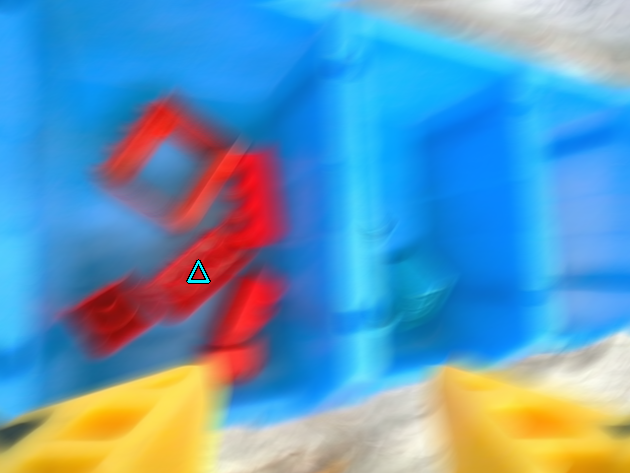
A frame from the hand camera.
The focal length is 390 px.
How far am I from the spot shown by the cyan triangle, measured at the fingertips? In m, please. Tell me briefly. roughly 0.18 m
